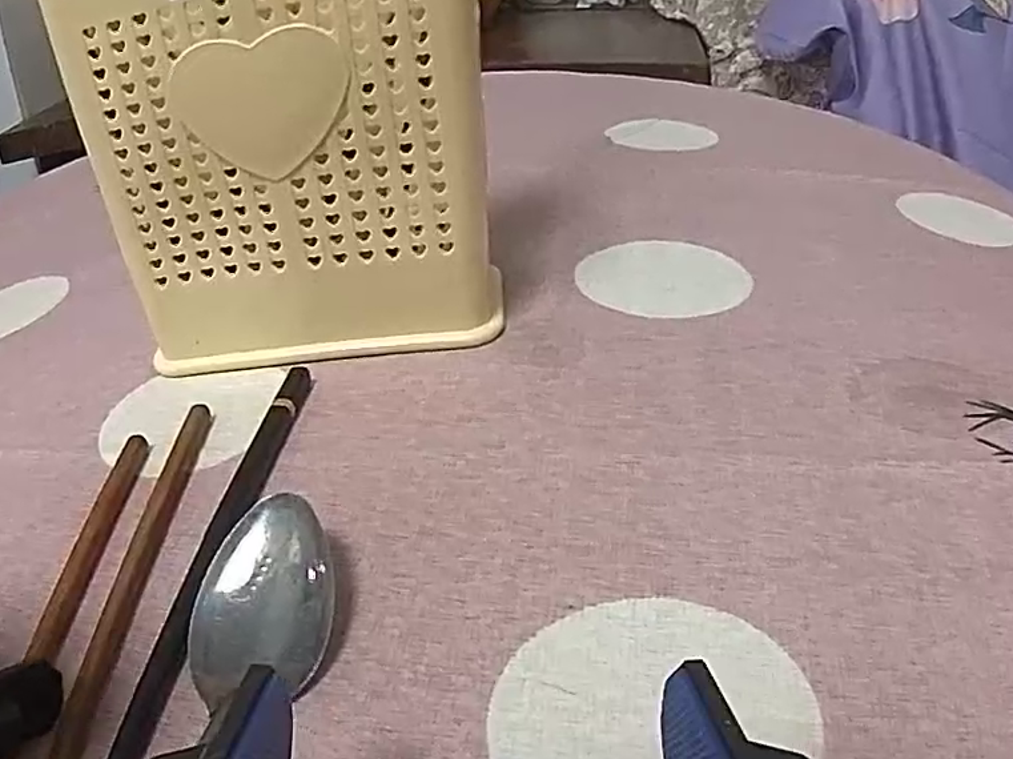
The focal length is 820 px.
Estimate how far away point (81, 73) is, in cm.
21.8
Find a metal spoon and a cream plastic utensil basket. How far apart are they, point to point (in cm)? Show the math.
Metal spoon: pixel (262, 606), depth ≈ 17.6 cm
Cream plastic utensil basket: pixel (270, 83), depth ≈ 22.4 cm
Offset in the image plane ≈ 14.8 cm
Depth offset = 22.4 − 17.6 = 4.8 cm
Total distance = √(offset in the image plane² + depth offset²) = √(14.8² + 4.8²) = 15.6 cm
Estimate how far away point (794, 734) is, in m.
0.157
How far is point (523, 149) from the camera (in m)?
0.458
